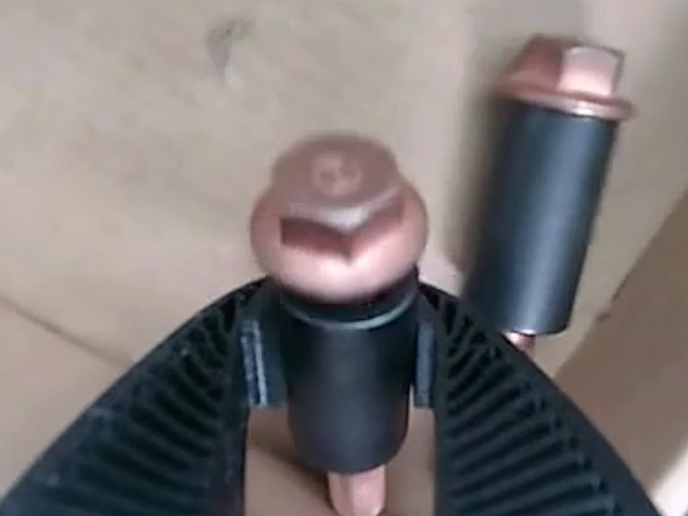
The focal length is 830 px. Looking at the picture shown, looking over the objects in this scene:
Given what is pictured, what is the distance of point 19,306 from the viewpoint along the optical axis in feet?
0.50

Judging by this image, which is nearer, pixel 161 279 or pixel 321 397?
pixel 321 397

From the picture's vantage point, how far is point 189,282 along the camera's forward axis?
0.499 feet

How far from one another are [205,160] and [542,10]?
2.52 inches

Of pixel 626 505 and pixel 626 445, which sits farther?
pixel 626 445

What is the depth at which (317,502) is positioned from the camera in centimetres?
15.2

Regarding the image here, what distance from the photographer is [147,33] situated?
0.464ft

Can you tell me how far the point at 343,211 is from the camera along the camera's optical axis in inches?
4.05

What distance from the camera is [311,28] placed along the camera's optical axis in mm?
140

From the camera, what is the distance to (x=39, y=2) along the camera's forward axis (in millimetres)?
141

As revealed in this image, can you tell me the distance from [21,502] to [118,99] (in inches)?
3.02

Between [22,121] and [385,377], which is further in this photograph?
[22,121]

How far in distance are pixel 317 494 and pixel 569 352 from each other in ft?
0.17

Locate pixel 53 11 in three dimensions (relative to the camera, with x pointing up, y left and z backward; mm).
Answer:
(42, 50, -141)

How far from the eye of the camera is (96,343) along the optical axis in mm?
154

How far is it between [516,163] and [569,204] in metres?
0.01

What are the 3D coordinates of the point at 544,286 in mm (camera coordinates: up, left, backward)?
(-5, -34, -140)
